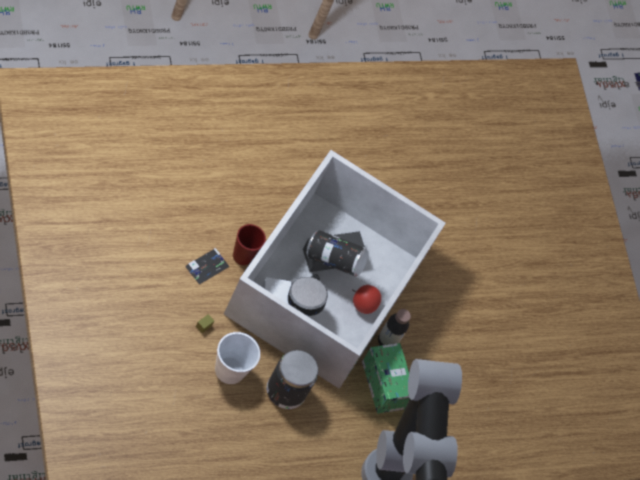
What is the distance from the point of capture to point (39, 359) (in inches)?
182.51

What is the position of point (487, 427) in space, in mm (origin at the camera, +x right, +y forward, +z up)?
(367, 4822, -411)

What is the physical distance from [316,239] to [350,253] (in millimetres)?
83

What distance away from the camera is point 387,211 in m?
4.90

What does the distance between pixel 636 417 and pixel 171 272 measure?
108.9cm

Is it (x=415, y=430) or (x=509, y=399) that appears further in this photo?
(x=509, y=399)

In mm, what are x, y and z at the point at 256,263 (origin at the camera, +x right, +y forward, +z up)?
(-135, 4677, -50)

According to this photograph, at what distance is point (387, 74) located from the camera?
5.20m

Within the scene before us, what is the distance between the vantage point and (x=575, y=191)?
5.18 meters

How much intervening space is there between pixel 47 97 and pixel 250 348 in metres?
0.76

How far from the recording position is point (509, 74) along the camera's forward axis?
5.29m

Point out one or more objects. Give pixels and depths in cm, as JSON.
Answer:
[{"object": "box", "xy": [387, 377], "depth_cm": 473.2}, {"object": "jar", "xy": [292, 379], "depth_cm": 462.3}]

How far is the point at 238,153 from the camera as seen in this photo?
5.00 meters

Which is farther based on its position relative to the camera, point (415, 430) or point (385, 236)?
point (385, 236)

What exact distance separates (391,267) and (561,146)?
0.57 m

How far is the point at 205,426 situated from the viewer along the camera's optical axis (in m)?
4.66

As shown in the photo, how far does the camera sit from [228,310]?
4771mm
